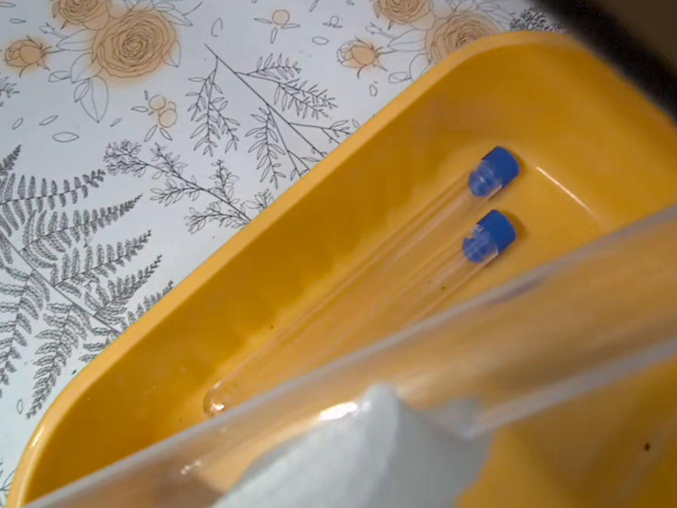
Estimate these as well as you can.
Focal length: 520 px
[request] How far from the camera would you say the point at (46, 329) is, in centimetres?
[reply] Maybe 23.0 cm.
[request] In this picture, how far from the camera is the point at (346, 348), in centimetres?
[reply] 21.5 cm, roughly.
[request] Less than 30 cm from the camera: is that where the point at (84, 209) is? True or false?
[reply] True
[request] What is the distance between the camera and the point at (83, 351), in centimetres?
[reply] The camera is 22.6 cm from the point at (83, 351).
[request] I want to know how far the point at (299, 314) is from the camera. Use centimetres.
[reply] I'd say 21.8 cm.
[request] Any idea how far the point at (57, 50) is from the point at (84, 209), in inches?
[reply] It's about 3.5 in.
